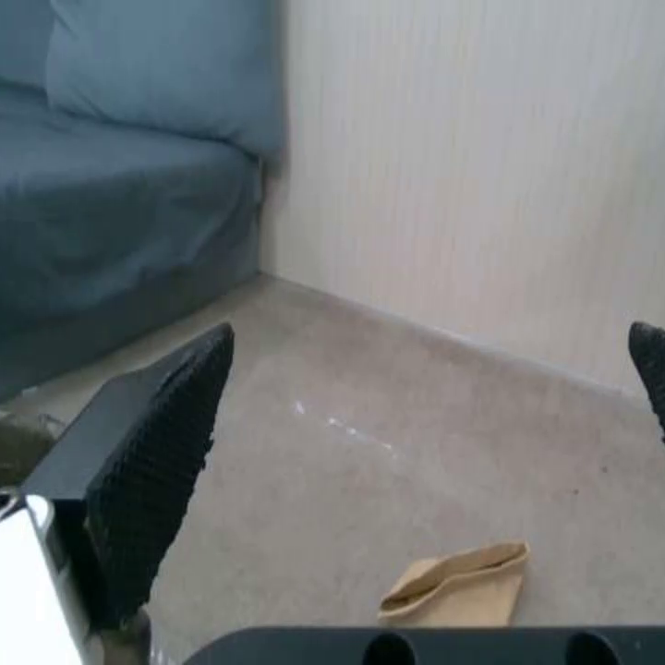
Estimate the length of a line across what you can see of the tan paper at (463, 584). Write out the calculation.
Real span ≈ 16.3 cm
Edge pixels: (395, 584), (521, 584)
Span in pixels = 521 − 395 = 126 px
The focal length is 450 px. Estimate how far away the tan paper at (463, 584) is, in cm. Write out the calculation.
Distance from the camera = focal length × real span ÷ span in pixels = 450 × 16.3 ÷ 126 = 58.2 cm
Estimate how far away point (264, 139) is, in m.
1.15
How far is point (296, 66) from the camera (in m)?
1.15
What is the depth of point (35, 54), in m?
1.28
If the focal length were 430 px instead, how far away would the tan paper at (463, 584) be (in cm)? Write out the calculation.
Distance from the camera = focal length × real span ÷ span in pixels = 430 × 16.3 ÷ 126 = 55.6 cm
